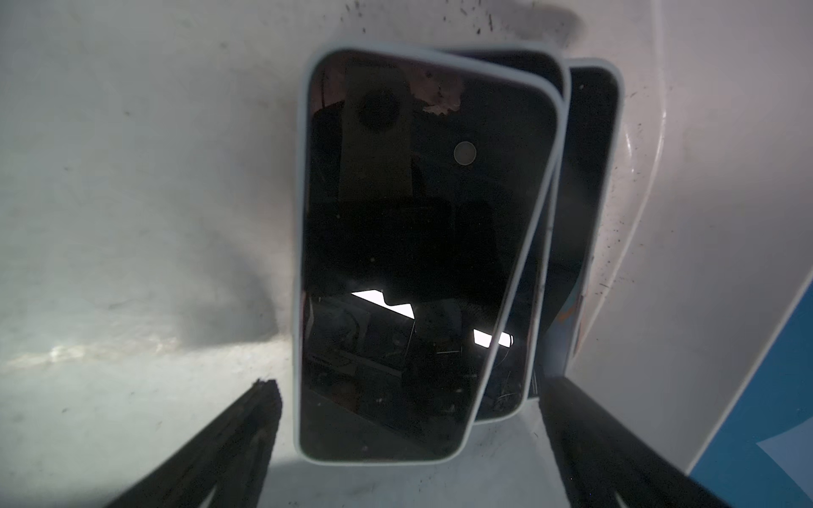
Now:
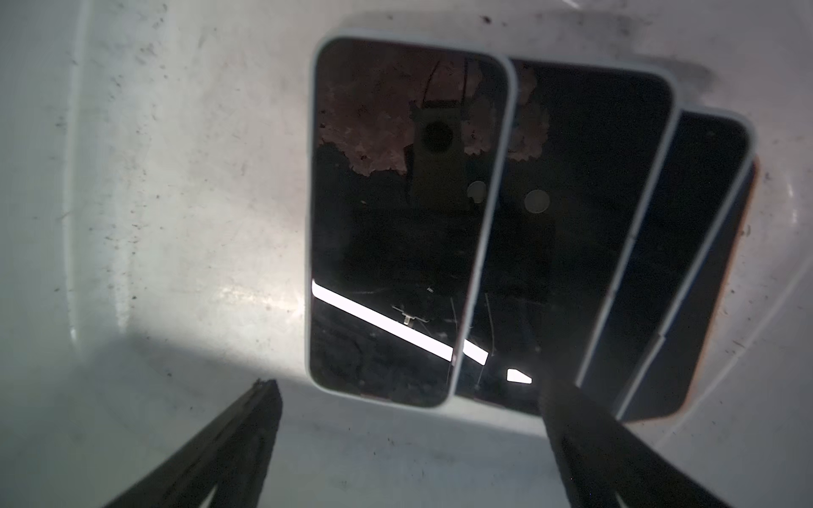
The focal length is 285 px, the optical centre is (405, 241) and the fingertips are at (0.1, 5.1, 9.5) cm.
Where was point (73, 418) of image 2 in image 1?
out of view
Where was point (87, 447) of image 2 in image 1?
out of view
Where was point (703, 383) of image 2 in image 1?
[583, 325]
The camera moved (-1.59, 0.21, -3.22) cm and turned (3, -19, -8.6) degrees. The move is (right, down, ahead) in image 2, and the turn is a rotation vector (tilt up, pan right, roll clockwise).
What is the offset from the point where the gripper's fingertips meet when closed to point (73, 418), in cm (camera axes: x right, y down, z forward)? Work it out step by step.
In image 1: out of view, so can't triangulate
Depth by eye ~ 12.2 cm
Right of the camera ~ -14.2 cm
Down from the camera ~ 7.1 cm
From the fingertips = (right, down, depth) - fingertips = (-14.2, 7.1, 12.2) - (0.1, 5.1, 9.5) = (-14.3, 2.0, 2.7) cm
Is that point where the fingertips would close? no
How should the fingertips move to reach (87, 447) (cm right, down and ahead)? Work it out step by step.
In image 1: out of view, so can't triangulate
Depth by eye ~ 12.1 cm
Right of the camera ~ -13.5 cm
Down from the camera ~ 8.2 cm
From the fingertips = (right, down, depth) - fingertips = (-13.5, 8.2, 12.1) - (0.1, 5.1, 9.5) = (-13.6, 3.1, 2.6) cm
Is that point where the fingertips would close? no
